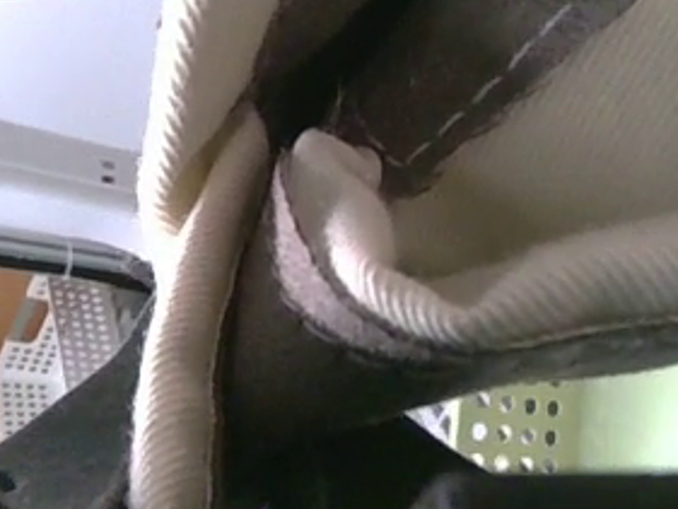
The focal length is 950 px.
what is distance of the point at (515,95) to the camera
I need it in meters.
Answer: 0.101 meters
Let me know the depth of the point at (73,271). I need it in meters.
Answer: 0.941 meters
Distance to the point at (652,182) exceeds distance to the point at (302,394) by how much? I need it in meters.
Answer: 0.020 meters
